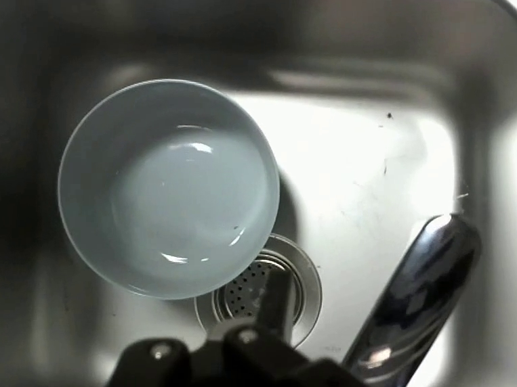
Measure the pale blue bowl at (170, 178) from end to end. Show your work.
True span ~ 18.1 cm
Opposite edges: (67, 145), (269, 232)
Span in the image = sqrt((269 - 67)**2 + (232 - 145)**2) = 220 px
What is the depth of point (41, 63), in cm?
41.7
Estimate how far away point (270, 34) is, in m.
0.444
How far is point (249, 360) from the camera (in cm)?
10.7
